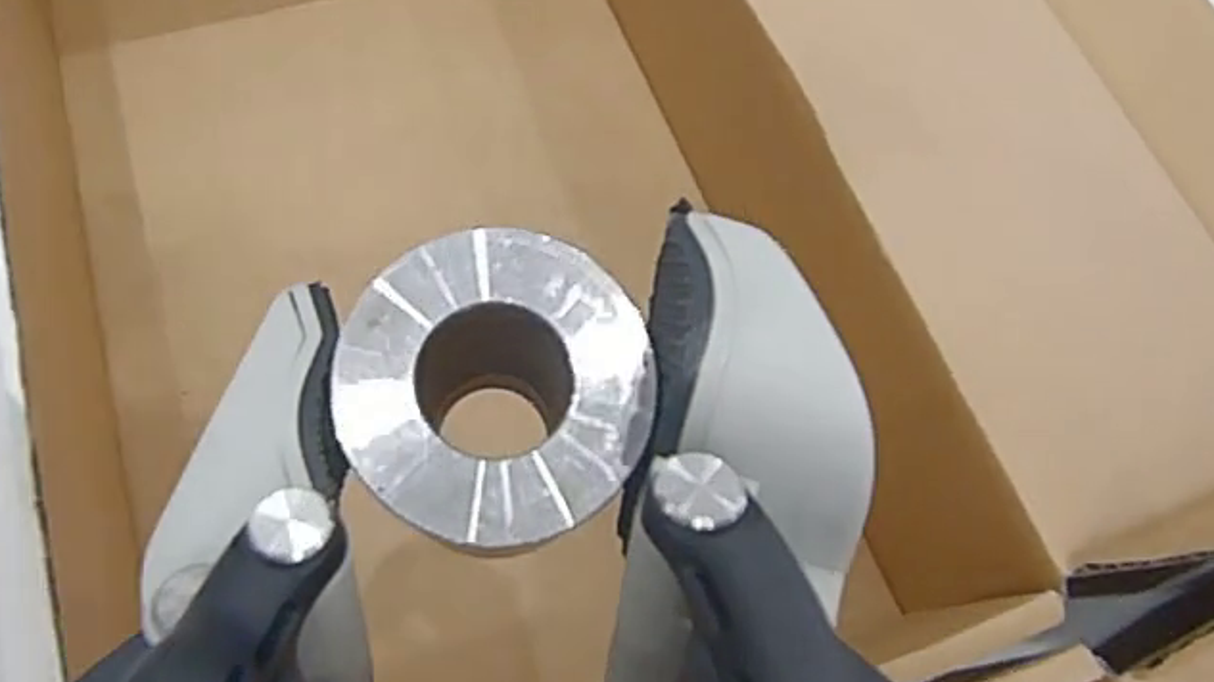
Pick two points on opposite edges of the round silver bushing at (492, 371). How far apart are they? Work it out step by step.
True span ~ 4.0 cm
Opposite edges: (492, 228), (492, 552)
Apparent span = 552 - 228 = 324 px
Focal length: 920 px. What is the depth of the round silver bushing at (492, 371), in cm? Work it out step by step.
Depth = focal length * true span / apparent span = 920 * 4.0 / 324 = 11.4 cm
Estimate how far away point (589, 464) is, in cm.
10.8
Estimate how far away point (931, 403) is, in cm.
23.3
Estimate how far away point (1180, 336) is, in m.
0.289
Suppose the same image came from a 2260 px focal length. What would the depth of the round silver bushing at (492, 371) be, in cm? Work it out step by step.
Depth = focal length * true span / apparent span = 2260 * 4.0 / 324 = 27.9 cm
